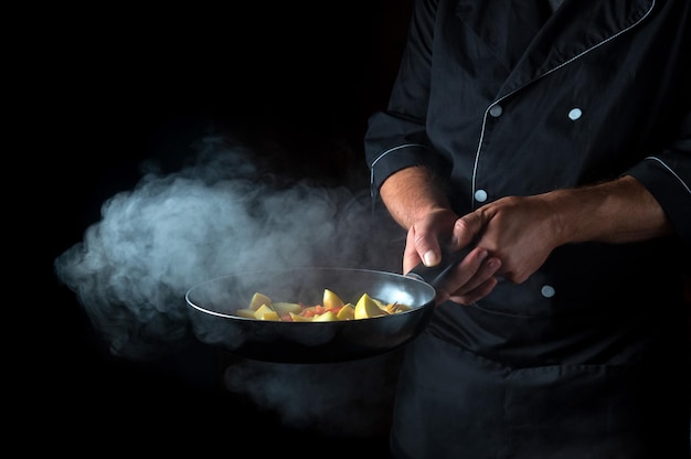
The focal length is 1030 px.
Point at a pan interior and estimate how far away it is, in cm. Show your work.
Pixel: (307, 288)
Edge pixels: (185, 295), (431, 286)
Size in pixels = sqrt((431 - 185)^2 + (295 - 286)^2) = 246 px
Physical size ≈ 27.0 cm
Distance from the camera = focal length * physical size / size in pixels = 1030 * 27.0 / 246 = 113.0 cm
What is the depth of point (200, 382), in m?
1.640
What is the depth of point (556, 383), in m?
1.156
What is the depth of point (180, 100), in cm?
154.6
